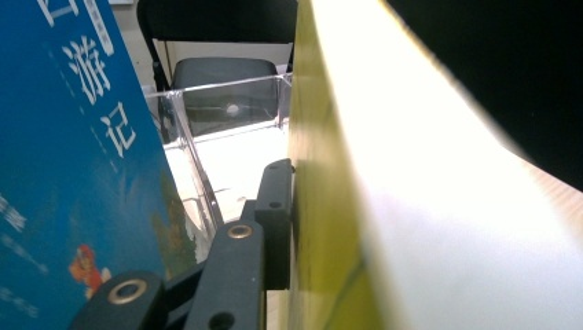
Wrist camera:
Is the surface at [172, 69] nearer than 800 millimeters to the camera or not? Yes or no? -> no
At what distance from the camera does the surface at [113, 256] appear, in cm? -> Around 12.1 centimeters.
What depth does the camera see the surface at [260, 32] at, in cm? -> 86.0 centimeters from the camera.
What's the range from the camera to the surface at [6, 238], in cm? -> 7.1 centimeters, roughly.
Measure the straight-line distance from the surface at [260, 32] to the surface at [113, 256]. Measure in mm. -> The distance is about 850 millimeters.
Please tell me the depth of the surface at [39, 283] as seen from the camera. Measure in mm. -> 78 millimeters, roughly.
